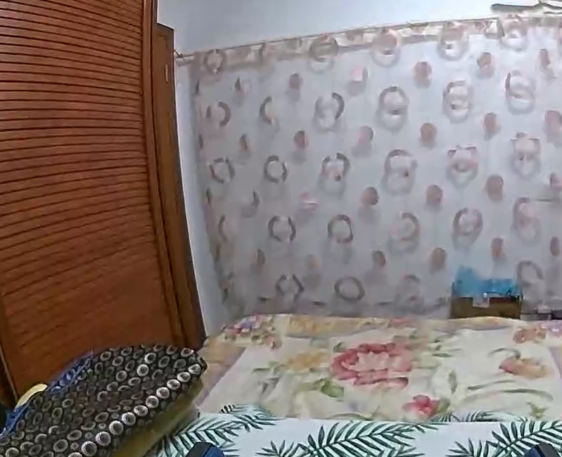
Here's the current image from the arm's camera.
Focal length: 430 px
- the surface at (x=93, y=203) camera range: 1228 mm
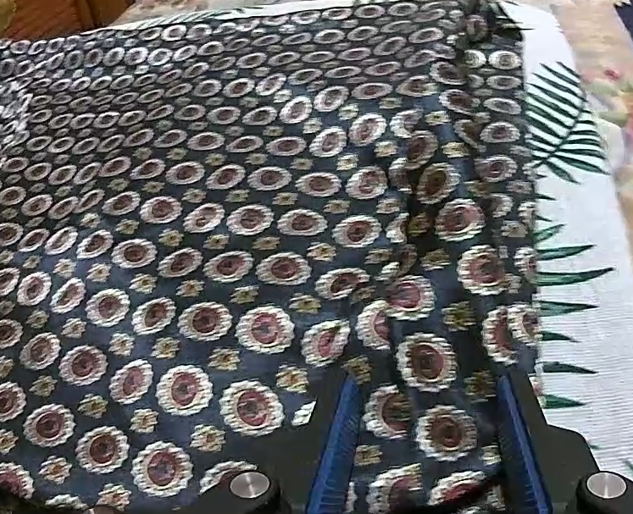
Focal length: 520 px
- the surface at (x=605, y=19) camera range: 1053 mm
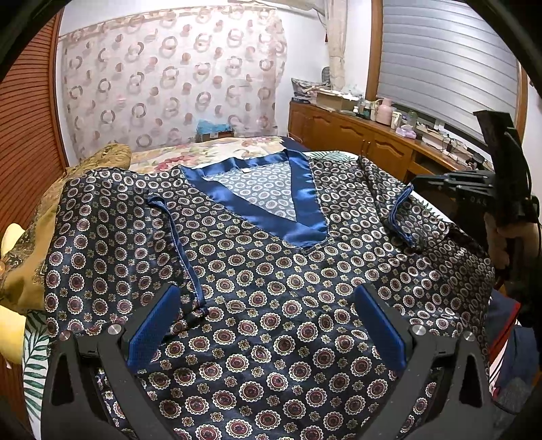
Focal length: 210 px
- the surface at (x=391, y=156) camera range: 1216 mm
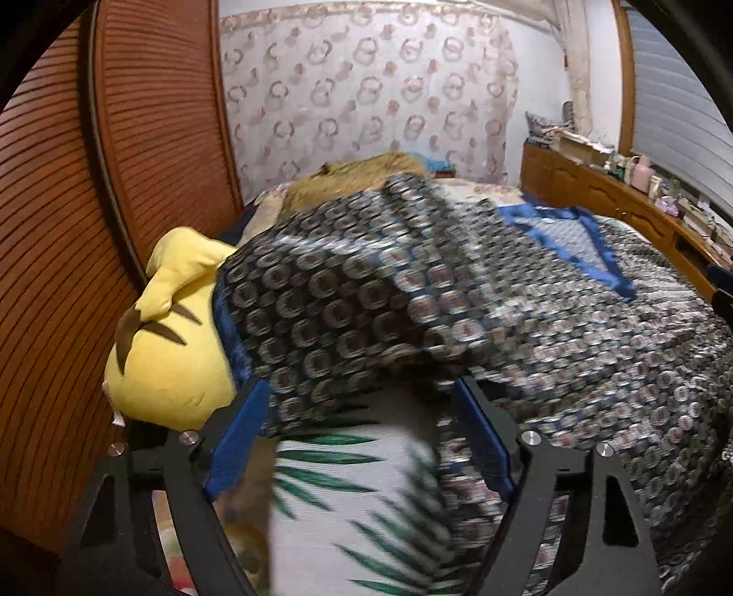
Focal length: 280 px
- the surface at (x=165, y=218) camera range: 622 mm
